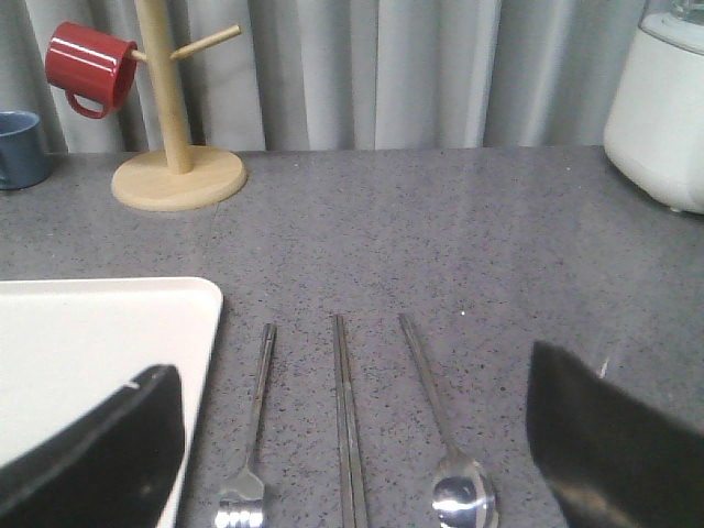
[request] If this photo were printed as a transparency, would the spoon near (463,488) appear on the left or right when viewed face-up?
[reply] right
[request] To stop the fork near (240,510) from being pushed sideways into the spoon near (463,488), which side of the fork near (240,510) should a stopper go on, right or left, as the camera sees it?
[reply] right
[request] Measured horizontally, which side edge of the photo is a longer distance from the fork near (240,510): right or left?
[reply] right
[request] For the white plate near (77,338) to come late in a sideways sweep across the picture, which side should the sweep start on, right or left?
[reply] right
